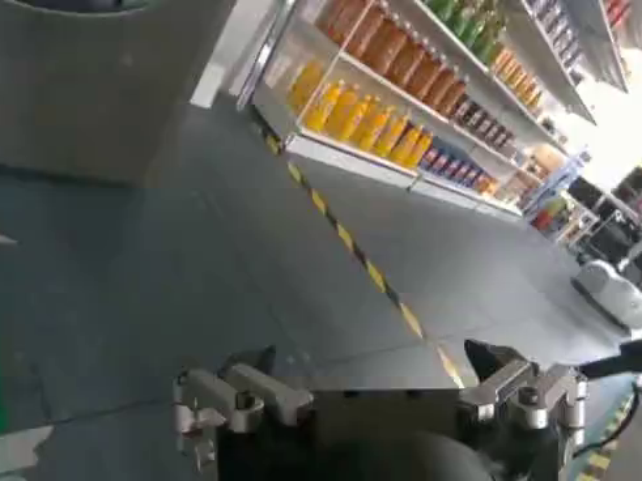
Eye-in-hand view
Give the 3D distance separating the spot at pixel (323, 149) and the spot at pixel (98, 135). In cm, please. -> 116.5
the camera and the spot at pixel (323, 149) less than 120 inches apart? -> Yes
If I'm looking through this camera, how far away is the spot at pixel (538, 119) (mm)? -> 2914
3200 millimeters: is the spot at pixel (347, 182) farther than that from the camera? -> No
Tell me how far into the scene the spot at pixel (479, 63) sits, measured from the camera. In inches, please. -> 81.5
